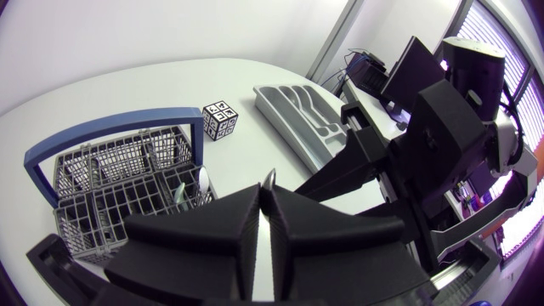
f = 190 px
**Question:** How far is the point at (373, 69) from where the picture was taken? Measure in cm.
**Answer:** 108.1 centimeters

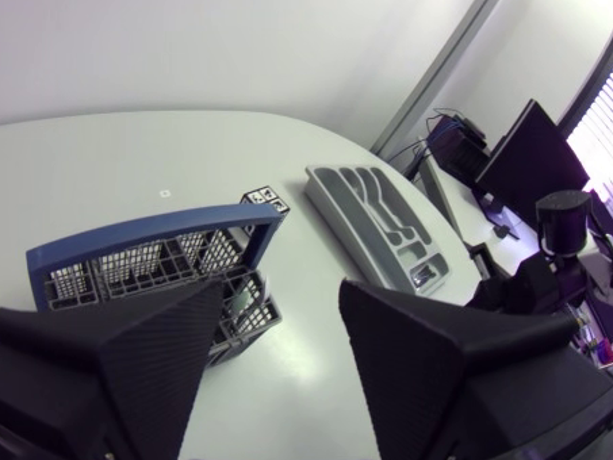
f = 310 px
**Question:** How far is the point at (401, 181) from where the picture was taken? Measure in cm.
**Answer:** 98.1 centimeters

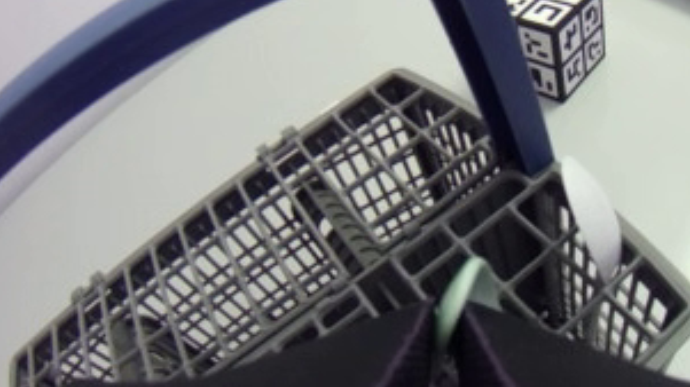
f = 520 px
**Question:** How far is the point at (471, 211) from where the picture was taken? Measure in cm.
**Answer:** 15.0 centimeters

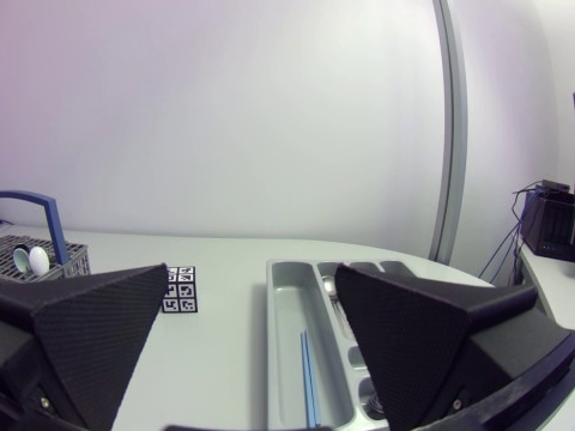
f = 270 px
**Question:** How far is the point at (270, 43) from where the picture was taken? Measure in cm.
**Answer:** 68.4 centimeters

